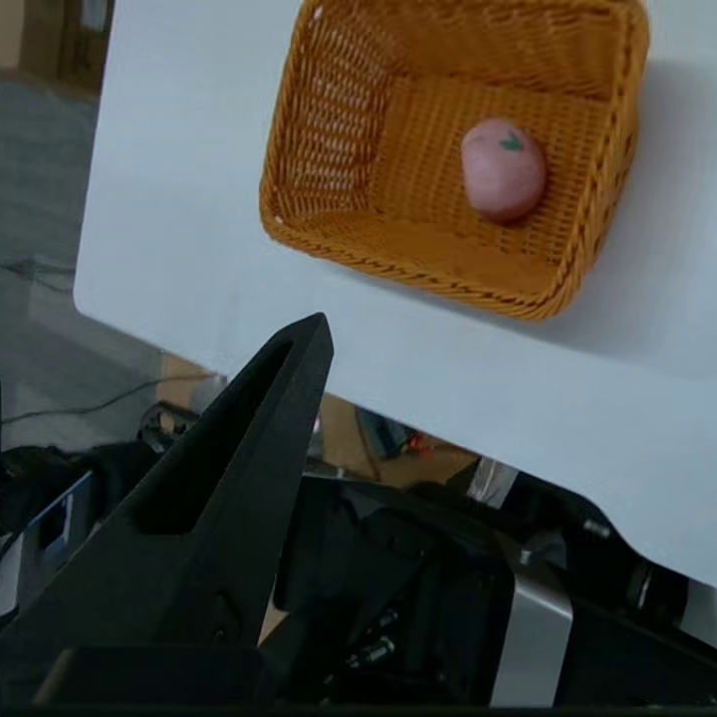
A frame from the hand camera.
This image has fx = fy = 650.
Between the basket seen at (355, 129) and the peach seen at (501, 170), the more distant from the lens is the basket.
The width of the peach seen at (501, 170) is 5.5 centimeters.
